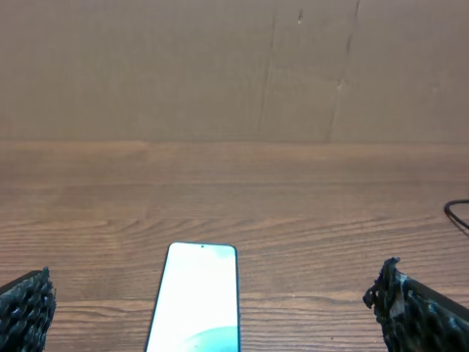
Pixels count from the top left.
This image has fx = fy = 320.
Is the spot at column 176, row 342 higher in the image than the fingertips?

no

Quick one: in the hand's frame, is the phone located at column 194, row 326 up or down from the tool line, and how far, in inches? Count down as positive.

6.2

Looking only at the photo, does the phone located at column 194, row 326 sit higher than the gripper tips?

no

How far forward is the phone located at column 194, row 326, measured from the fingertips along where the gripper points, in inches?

4.4

